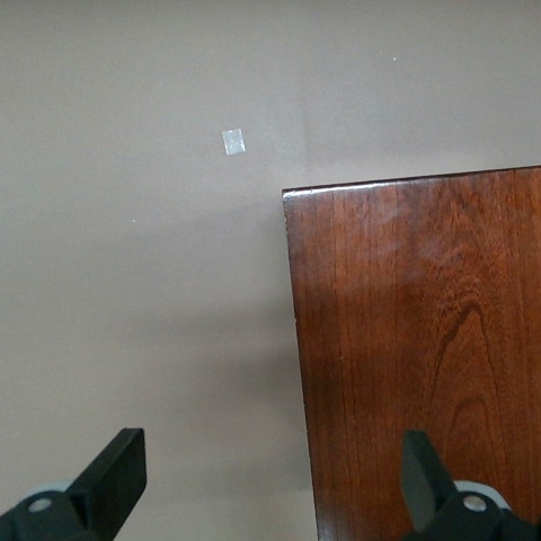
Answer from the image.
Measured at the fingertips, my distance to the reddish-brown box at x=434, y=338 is 256 millimetres.
